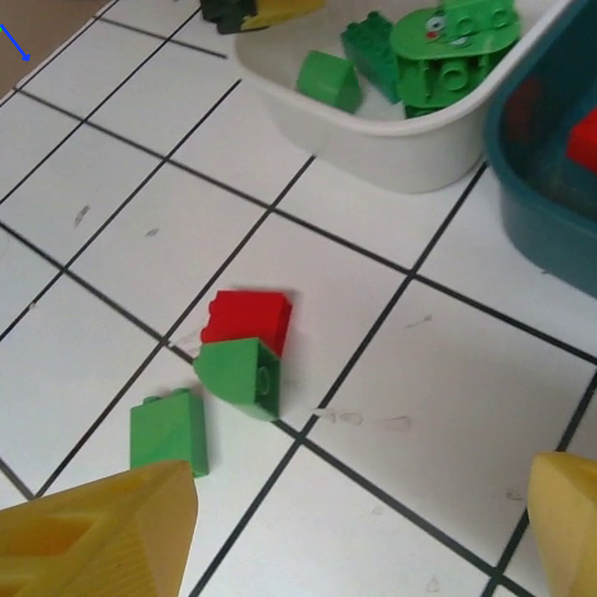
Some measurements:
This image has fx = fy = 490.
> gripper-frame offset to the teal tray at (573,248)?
8.7 centimeters to the right; 0.6 centimeters up; 11.6 centimeters forward.
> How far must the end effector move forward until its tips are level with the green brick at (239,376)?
11.3 centimeters.
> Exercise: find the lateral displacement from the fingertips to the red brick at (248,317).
5.3 centimeters to the left.
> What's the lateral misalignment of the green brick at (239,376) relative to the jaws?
5.1 centimeters to the left.
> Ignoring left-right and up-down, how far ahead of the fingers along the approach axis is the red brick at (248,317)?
15.2 centimeters.
